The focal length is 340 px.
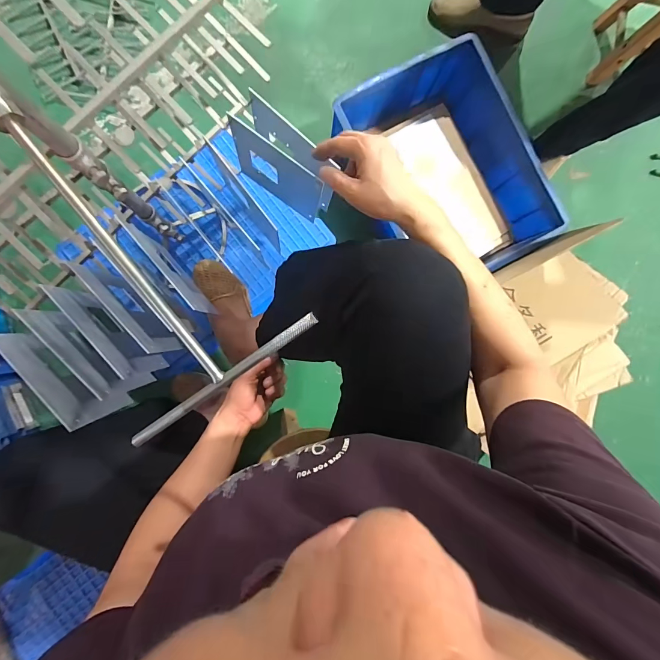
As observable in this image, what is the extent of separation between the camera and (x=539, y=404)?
29.3 cm

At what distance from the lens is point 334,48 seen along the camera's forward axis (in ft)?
3.110

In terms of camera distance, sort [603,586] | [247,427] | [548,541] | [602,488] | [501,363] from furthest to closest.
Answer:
1. [247,427]
2. [501,363]
3. [602,488]
4. [548,541]
5. [603,586]

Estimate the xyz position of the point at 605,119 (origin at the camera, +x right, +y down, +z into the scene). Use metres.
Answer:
(0.573, -0.441, 0.734)

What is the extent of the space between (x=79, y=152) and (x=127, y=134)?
0.307 ft

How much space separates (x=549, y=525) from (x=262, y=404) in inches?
16.57

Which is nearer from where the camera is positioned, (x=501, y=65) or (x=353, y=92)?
(x=353, y=92)

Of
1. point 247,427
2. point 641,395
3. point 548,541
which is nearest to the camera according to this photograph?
point 548,541

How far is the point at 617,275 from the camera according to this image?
1.066 meters

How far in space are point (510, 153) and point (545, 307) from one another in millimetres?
386

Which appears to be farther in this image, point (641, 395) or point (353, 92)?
point (641, 395)

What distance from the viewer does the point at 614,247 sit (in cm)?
106.7

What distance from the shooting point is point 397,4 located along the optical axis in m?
0.973

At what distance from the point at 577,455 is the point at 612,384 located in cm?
83.3

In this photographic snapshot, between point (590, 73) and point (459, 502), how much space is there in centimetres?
136.6

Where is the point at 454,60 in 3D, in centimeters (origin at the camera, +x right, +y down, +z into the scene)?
(28.0, -61.3, 78.1)

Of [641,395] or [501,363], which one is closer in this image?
[501,363]

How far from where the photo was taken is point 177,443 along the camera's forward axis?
0.604 metres

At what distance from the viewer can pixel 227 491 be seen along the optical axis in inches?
11.84

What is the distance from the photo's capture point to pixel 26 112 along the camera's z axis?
289 millimetres

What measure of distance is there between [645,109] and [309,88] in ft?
2.429

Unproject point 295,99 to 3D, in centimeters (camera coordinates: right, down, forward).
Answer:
(-9.5, -61.2, 89.6)

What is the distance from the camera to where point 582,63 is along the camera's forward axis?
1.021 metres
